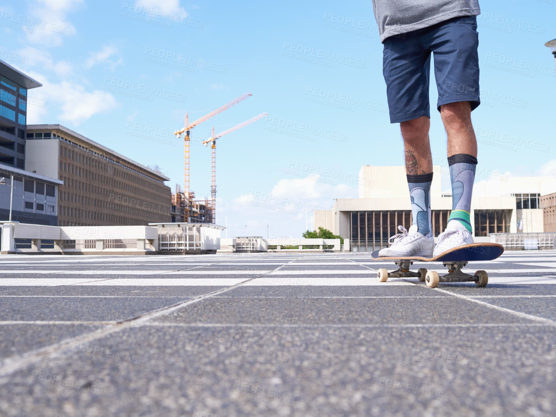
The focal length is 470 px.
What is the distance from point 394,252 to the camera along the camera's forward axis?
3.25 m

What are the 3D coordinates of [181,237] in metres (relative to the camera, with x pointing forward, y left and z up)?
(28.69, 5.85, -1.73)

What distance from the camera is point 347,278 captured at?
374 centimetres

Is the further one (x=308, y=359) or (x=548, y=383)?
(x=308, y=359)

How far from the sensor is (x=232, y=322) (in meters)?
1.52

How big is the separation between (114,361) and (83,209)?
8310 cm

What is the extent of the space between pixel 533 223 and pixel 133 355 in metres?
80.2

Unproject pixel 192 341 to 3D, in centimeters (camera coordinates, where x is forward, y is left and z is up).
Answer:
(121, 22, -34)

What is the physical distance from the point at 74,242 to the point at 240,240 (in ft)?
64.7

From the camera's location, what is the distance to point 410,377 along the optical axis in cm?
88

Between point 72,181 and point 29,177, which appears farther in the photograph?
point 72,181

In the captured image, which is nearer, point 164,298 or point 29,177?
point 164,298

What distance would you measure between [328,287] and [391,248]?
697 millimetres

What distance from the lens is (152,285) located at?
10.1ft

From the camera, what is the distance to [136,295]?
2.46 meters

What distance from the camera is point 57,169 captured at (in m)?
69.6

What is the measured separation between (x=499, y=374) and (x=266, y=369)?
0.45 metres

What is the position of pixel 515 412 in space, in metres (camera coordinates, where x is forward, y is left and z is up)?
(0.70, -0.36, -0.31)

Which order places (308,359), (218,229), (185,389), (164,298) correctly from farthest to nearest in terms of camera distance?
1. (218,229)
2. (164,298)
3. (308,359)
4. (185,389)

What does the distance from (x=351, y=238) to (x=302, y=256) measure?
61.6 m

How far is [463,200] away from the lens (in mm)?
2987

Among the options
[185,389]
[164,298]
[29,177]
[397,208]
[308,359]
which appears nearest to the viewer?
[185,389]

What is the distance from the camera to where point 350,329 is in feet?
4.49
